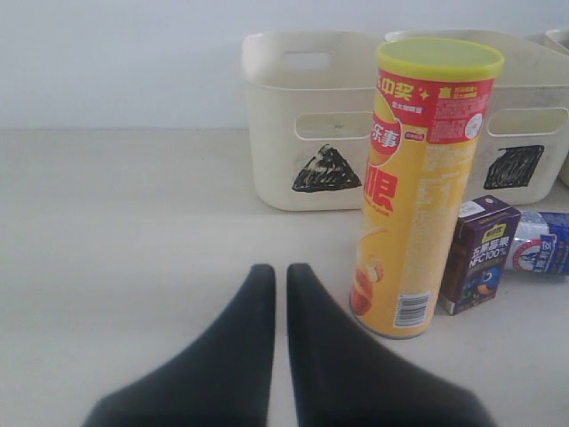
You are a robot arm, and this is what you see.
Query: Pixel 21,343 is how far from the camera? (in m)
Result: 0.332
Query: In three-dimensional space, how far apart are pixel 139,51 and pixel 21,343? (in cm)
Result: 42.6
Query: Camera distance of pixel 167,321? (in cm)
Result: 35.1
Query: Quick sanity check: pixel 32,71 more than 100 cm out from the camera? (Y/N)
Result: N
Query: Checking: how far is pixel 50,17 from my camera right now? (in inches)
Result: 23.4
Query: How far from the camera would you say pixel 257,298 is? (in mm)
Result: 94
